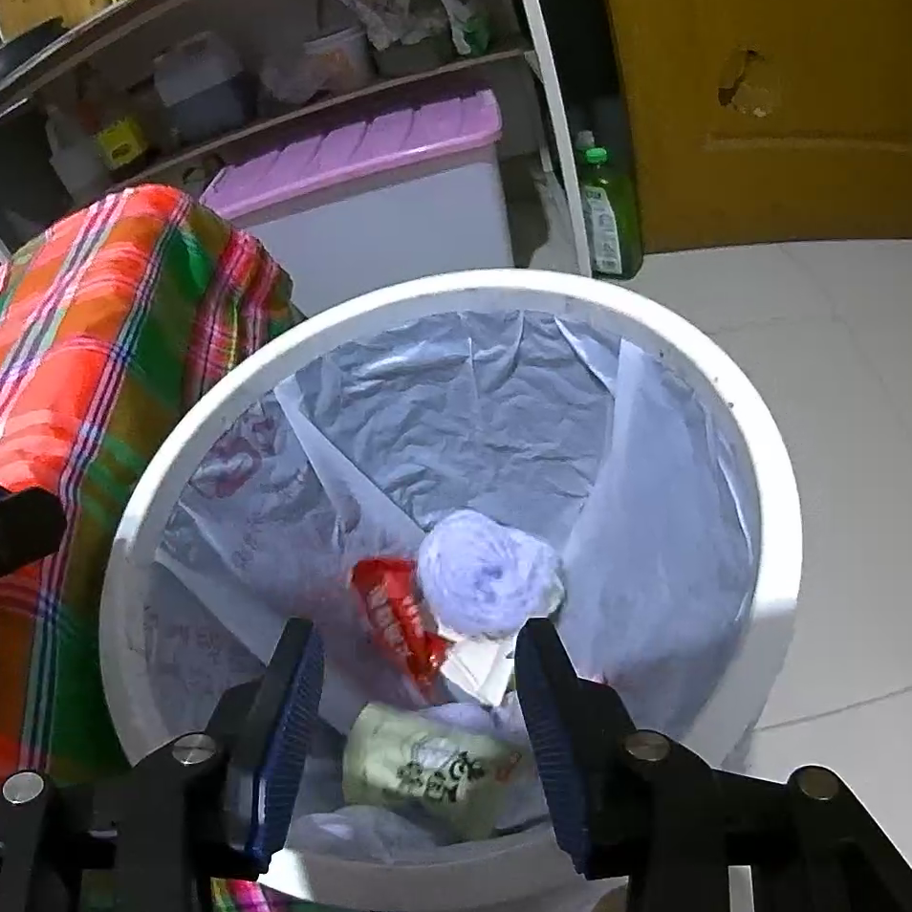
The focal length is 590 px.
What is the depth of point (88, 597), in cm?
19.1
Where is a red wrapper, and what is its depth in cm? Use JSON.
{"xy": [396, 618], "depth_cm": 32.2}
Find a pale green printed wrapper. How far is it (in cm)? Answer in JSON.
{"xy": [429, 771], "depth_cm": 23.3}
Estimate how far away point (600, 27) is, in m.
0.716
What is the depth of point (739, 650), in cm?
12.3
